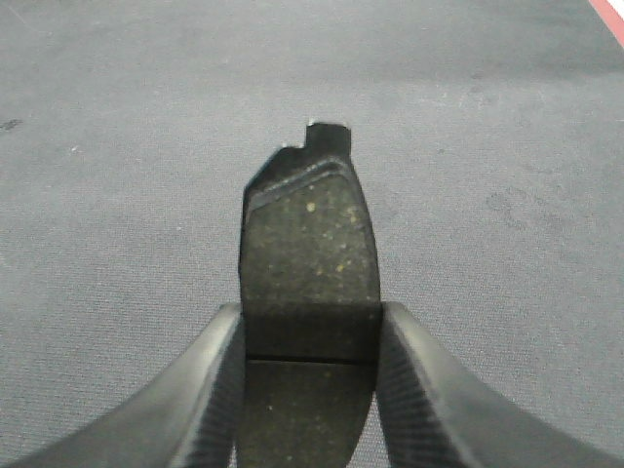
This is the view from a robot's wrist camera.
I'm wondering how far the spot at pixel x=130, y=169 is from the spot at pixel x=541, y=44. Report lengths in inches. A rough figure will do.

~20 inches

Depth of the spot at pixel x=541, y=44 from the viewer? Report lengths in inches. A rough figure will do.

~24 inches

i need the depth for the spot at pixel x=183, y=238
Report lengths in inches. A rough figure will do.

~16 inches

